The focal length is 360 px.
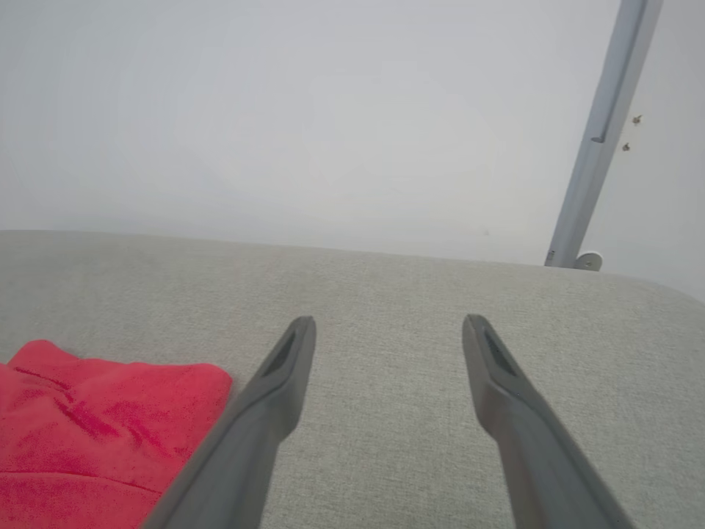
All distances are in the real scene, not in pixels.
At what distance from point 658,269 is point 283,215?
0.665 metres

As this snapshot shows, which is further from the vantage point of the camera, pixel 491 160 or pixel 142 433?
pixel 491 160

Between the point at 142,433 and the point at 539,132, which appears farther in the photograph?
the point at 539,132

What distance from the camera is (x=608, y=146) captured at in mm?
493

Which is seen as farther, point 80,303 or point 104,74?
point 104,74

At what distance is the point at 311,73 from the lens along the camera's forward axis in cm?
51.4

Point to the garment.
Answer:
(44, 434)

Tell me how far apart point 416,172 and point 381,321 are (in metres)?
0.303

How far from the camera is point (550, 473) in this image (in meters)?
0.059

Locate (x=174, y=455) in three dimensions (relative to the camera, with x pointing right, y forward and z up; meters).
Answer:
(-0.111, 0.234, -0.120)

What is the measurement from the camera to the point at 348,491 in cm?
22.8

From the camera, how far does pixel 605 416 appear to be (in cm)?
25.3

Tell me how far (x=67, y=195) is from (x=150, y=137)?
0.248 m

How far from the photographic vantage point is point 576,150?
497mm

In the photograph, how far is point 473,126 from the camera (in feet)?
1.664

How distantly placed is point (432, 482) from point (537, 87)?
0.486 m

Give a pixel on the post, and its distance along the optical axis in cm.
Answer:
[599, 140], 49.3 cm

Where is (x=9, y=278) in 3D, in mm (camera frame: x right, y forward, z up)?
(-424, 469, -17)

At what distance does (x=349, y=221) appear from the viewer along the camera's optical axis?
0.634 meters
